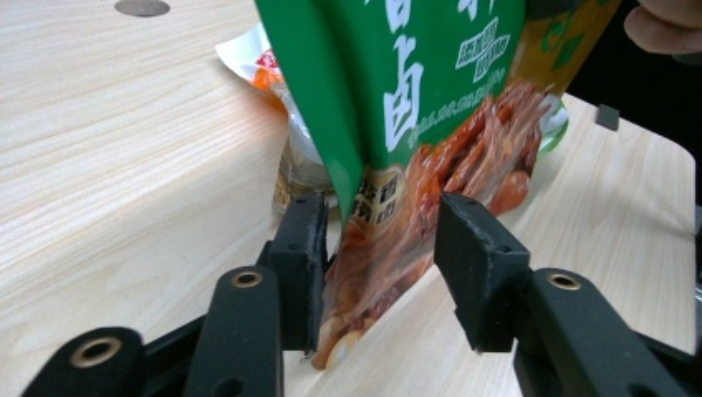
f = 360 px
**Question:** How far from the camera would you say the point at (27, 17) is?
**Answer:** 30.9 cm

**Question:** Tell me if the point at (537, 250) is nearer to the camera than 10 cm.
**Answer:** no

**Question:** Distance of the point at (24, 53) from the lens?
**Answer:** 27.5 cm

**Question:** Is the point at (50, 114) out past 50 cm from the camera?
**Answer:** no

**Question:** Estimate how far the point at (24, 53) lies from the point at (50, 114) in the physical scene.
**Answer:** 8.6 cm

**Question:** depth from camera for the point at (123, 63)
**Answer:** 28.8 cm

